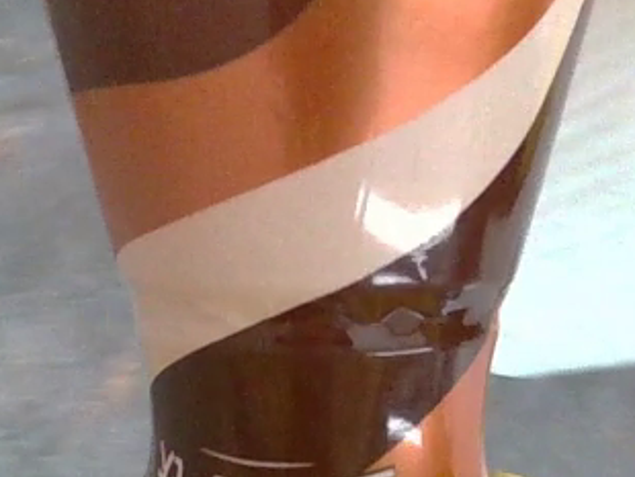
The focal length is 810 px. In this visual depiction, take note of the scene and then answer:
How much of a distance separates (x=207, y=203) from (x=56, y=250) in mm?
263

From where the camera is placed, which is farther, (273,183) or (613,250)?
(613,250)

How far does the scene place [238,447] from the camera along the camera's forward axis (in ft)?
0.210

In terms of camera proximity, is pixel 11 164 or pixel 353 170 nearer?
pixel 353 170

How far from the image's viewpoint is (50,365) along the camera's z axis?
29.1 centimetres

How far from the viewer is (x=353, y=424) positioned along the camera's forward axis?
64mm

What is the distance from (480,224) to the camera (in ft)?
0.211

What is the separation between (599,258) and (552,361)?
0.319 ft

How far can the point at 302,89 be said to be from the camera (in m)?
0.057

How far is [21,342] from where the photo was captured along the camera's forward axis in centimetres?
28.7

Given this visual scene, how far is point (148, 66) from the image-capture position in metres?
0.059

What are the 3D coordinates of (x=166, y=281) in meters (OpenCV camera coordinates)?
(-0.012, 0.003, 0.064)

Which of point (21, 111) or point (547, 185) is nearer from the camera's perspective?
point (21, 111)

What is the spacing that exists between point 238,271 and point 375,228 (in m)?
0.011

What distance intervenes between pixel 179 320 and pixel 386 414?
0.71 inches

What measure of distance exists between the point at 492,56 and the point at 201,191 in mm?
24

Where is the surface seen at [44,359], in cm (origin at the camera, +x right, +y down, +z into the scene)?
(-10.0, 4.4, 29.1)

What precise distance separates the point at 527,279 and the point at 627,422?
0.222m

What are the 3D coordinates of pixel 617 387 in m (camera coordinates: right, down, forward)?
(0.199, 0.099, 0.538)

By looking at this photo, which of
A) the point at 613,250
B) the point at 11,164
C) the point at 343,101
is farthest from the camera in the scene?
the point at 613,250

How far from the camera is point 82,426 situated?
292mm

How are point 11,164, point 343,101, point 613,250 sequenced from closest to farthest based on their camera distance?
point 343,101 → point 11,164 → point 613,250

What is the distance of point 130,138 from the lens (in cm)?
6.2
